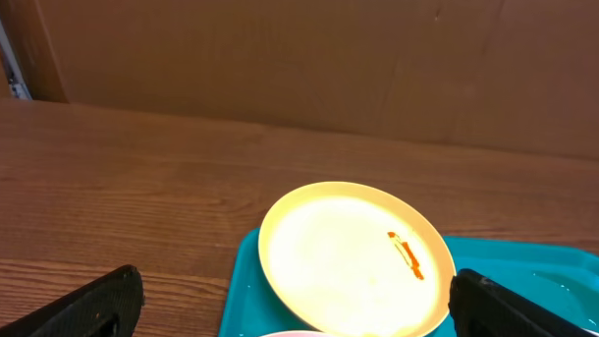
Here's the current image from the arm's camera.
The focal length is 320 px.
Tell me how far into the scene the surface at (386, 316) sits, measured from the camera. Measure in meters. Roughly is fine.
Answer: 0.27 meters.
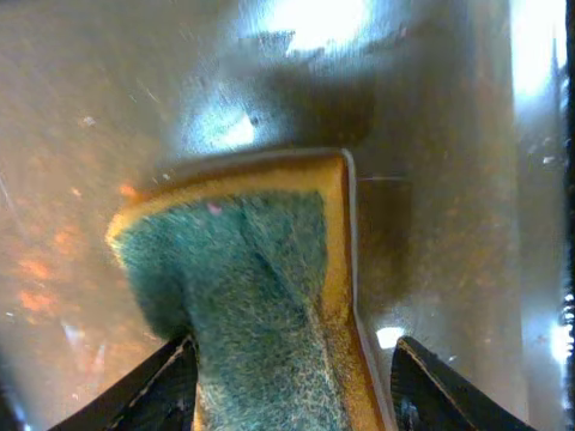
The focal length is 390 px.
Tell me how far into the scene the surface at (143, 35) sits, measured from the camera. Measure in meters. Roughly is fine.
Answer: 0.09 meters.
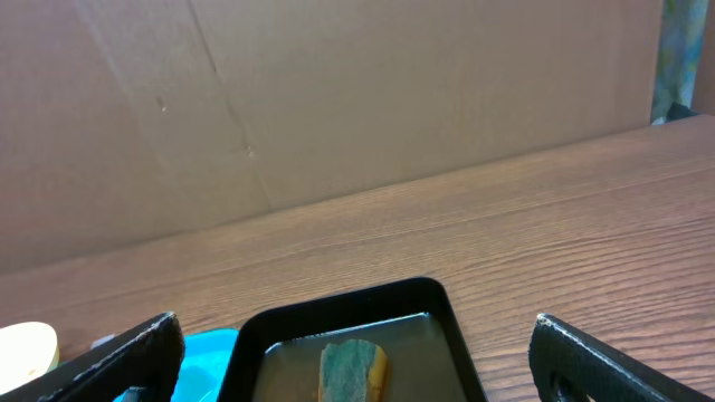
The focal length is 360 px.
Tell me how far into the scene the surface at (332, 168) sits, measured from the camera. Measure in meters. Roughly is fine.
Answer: 0.61 meters.
